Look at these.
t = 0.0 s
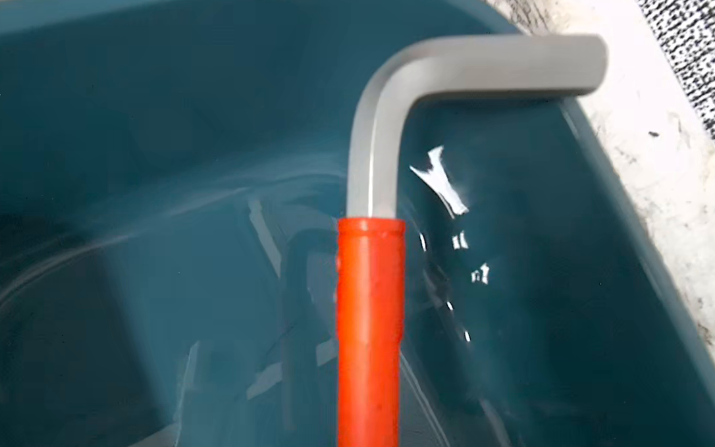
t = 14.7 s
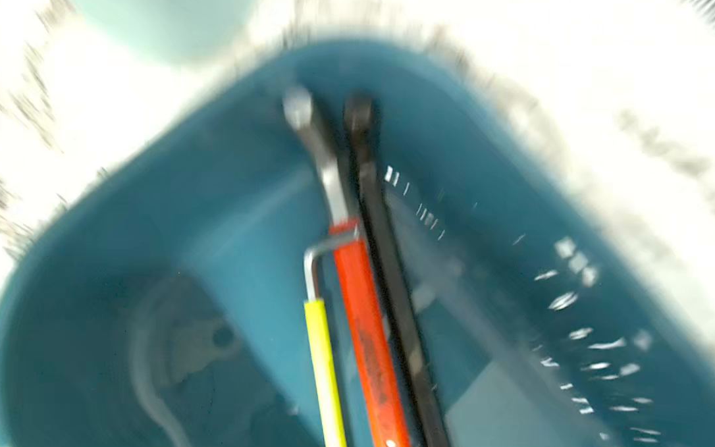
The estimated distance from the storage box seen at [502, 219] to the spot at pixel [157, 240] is 12.5 centimeters.
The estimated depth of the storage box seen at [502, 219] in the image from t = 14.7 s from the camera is 15.7 centimeters.
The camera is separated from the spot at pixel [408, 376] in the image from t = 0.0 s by 13.3 centimeters.
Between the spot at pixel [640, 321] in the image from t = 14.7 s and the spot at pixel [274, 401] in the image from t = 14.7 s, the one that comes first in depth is the spot at pixel [640, 321] in the image from t = 14.7 s.
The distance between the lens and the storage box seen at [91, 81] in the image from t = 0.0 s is 8.3 centimeters.
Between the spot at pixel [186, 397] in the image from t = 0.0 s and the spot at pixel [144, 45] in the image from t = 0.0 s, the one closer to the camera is the spot at pixel [144, 45] in the image from t = 0.0 s.
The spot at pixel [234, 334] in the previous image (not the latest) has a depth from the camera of 12.3 centimeters.
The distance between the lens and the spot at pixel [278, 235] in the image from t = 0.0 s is 13.4 centimeters.
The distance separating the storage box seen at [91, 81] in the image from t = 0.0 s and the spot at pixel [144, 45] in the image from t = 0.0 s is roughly 1.1 centimeters.
